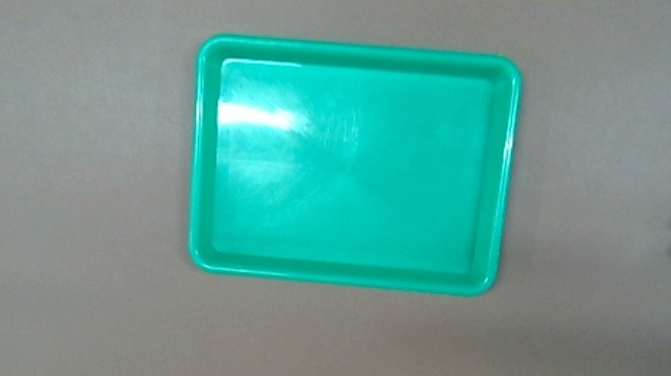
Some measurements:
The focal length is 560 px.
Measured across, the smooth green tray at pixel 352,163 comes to 338 mm.
